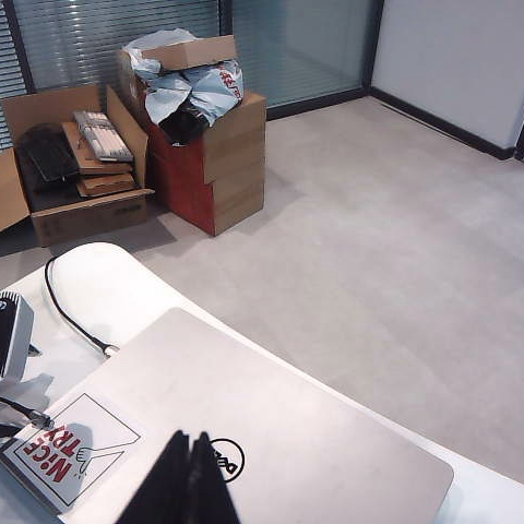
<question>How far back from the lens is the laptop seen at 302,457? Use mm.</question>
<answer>roughly 425 mm</answer>
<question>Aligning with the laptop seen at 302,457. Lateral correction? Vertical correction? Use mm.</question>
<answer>right by 58 mm; down by 284 mm</answer>
